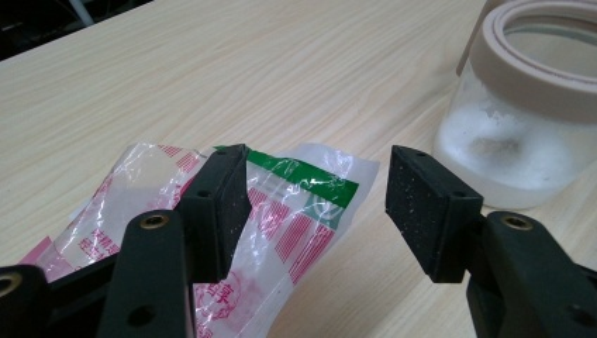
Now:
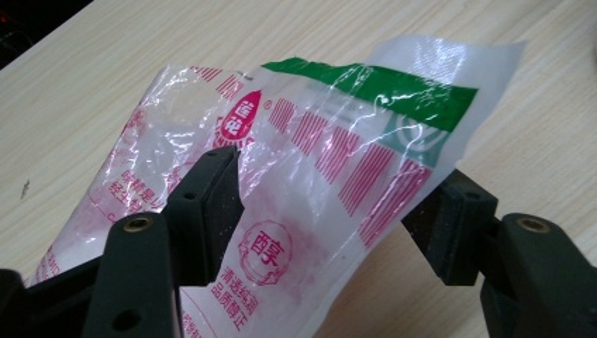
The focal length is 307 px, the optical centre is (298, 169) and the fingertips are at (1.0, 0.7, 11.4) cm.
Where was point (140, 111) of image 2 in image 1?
[111, 179]
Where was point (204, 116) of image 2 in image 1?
[166, 184]
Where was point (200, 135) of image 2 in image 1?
[161, 200]
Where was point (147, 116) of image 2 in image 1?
[116, 182]
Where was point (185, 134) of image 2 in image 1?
[149, 199]
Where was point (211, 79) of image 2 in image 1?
[173, 155]
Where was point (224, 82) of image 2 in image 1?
[182, 158]
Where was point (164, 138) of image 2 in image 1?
[130, 202]
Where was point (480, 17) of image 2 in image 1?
[369, 122]
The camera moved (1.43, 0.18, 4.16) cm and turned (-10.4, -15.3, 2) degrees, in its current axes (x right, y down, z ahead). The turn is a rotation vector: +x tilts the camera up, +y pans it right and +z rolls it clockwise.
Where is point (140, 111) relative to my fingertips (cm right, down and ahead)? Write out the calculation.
Same point in image 1: (111, 179)
Lens distortion: small
With the camera's turn undone = (111, 179) rotated by (10.4, 15.3, -2) degrees = (208, 129)
Parallax in x = 208 − 140 = 68 px
Pixels from centre = 208 − 298 = -90 px
Depth = (focal length × move right − pixels from centre × move ahead) ÷ parallax = (307 × 1.43 − (-90) × 4.16) ÷ 68 = (439.01 − (-374.4)) ÷ 68 = 813.41 ÷ 68 = 12.0 cm
Right of the camera = (x − centre x) × depth ÷ focal length = (140 − 298) × 12.0 ÷ 307 = -6.2 cm
Down from the camera = (y − centre y) × depth ÷ focal length = (111 − 169) × 12.0 ÷ 307 = -2.3 cm
From the fingertips = (right, down, depth) − fingertips = (-6.2, -2.3, 12.0) − (1.0, 0.7, 11.4) = (-7.2, -3.0, 0.6) cm
Between the fingers? no
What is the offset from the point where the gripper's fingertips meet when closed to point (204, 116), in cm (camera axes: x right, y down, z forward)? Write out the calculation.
Same point in image 1: (166, 184)
Lens distortion: small
With the camera's turn undone = (166, 184) rotated by (10.4, 15.3, -2) degrees = (254, 132)
Parallax in x = 254 − 204 = 50 px
Pixels from centre = 254 − 298 = -44 px
Depth = (focal length × move right − pixels from centre × move ahead) ÷ parallax = (307 × 1.43 − (-44) × 4.16) ÷ 50 = (439.01 − (-183.04)) ÷ 50 = 622.05 ÷ 50 = 12.4 cm
Right of the camera = (x − centre x) × depth ÷ focal length = (204 − 298) × 12.4 ÷ 307 = -3.8 cm
Down from the camera = (y − centre y) × depth ÷ focal length = (116 − 169) × 12.4 ÷ 307 = -2.1 cm
From the fingertips = (right, down, depth) − fingertips = (-3.8, -2.1, 12.4) − (1.0, 0.7, 11.4) = (-4.8, -2.8, 1.0) cm
Between the fingers? no
